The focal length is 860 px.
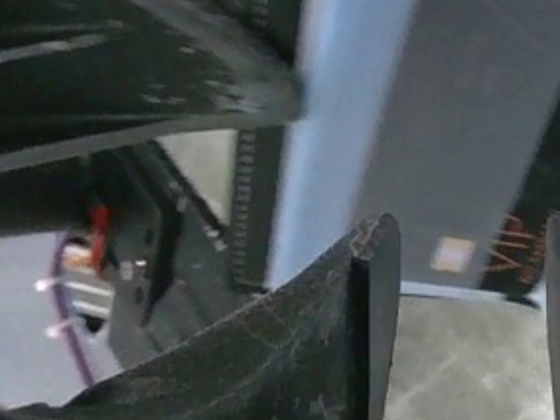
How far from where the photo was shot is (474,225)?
206 millimetres

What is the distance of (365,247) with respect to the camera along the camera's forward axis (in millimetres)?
127

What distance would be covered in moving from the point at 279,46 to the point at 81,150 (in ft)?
0.153

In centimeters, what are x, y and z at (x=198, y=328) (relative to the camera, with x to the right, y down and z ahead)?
(-3.4, 5.3, 42.2)

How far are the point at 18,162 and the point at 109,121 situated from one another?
2.0 cm

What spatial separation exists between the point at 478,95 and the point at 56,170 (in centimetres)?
33.6

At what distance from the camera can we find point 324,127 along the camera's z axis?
0.612 feet

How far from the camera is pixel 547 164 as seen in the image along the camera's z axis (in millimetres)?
196

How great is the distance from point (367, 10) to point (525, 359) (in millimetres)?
121

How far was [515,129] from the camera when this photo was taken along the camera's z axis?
0.623 ft

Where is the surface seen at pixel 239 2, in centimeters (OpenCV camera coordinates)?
(-0.8, -4.3, 18.1)

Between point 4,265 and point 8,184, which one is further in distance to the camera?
point 4,265

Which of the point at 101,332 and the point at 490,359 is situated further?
the point at 101,332

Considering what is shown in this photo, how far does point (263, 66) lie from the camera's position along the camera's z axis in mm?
177

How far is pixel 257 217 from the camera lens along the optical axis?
0.205 meters

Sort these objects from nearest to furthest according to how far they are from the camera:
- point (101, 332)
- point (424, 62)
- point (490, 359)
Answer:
point (424, 62), point (490, 359), point (101, 332)

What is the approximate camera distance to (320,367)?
3.50 inches

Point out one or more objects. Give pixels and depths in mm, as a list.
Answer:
- credit card (474, 105): 186 mm
